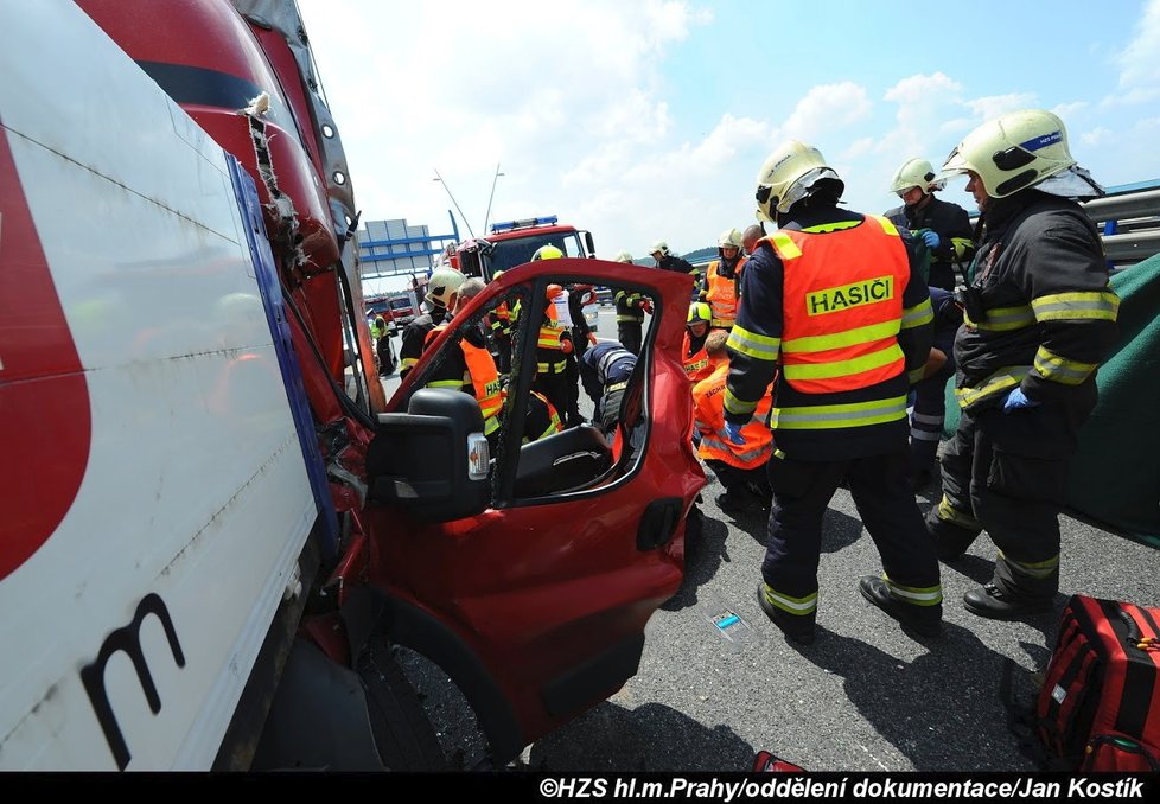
* **dist the black safety boot near 1002,604 to the firefighter boot near 902,608:** 1 foot
* **max dimension of the black safety boot near 1002,604:** 1 foot
* **the firefighter boot near 902,608 major axis length:** 1 foot
* **the firefighter trousers near 1013,486 camera distance:** 7 feet
